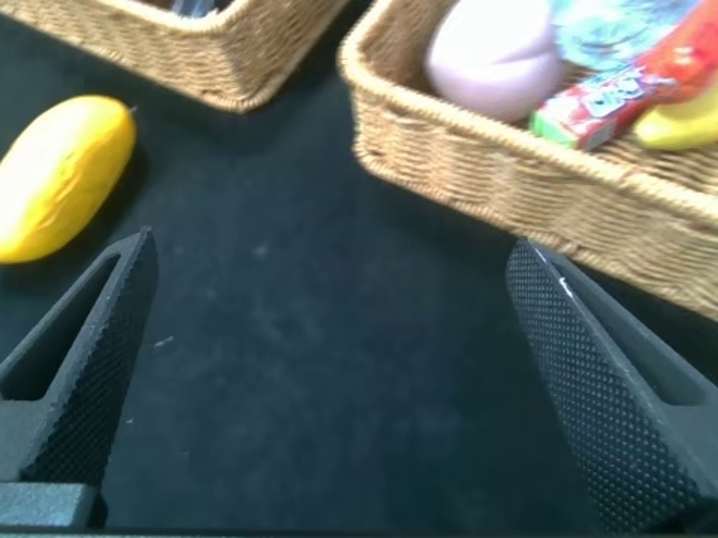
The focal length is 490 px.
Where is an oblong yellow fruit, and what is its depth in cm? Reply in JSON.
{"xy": [65, 162], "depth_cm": 27.6}
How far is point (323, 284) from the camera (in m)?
0.251
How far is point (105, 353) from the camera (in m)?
0.095
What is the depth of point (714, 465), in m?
0.068
